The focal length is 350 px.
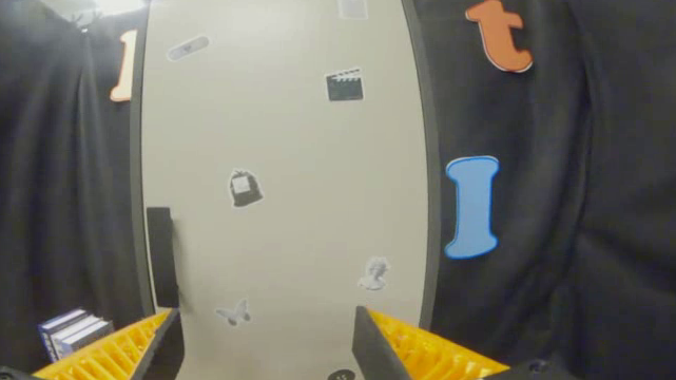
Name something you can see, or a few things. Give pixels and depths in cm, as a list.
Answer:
- cabinet [281, 205]: 38.3 cm

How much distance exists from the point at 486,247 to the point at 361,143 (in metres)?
0.707

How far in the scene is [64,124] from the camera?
0.863 meters

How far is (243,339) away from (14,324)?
31.01 inches

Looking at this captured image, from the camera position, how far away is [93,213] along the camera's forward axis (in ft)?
3.077

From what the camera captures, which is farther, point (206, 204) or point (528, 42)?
point (528, 42)

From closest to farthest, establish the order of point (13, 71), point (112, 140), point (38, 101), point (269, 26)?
point (269, 26)
point (13, 71)
point (38, 101)
point (112, 140)

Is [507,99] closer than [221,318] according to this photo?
No

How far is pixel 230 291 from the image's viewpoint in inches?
15.15

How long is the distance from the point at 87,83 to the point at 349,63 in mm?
1082

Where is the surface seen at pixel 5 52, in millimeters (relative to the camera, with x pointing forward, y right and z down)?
(526, -871, -430)

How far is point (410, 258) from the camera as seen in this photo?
401 millimetres

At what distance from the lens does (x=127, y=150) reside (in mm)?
957

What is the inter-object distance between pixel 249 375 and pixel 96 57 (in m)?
1.264

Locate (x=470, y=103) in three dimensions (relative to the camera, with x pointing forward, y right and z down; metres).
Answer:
(0.873, 0.372, -0.260)

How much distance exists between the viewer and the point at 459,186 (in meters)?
0.896

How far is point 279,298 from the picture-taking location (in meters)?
0.390

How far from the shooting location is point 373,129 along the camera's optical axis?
1.270 feet
